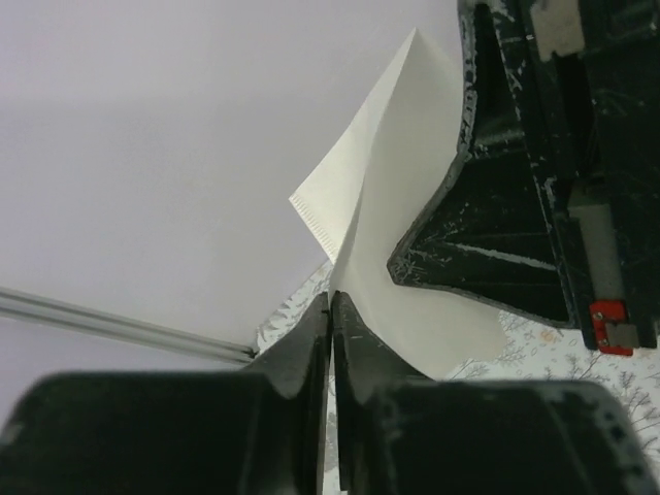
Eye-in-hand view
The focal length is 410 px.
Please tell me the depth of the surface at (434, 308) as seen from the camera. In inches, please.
About 7.4 inches.
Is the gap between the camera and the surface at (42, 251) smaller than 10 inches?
no
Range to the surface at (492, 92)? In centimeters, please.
It's about 10.1 centimeters away.
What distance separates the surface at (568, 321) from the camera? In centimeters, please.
It's about 12.1 centimeters away.
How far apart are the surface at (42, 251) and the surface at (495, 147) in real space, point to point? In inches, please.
I'd say 26.4 inches.
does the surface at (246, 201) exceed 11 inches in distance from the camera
yes
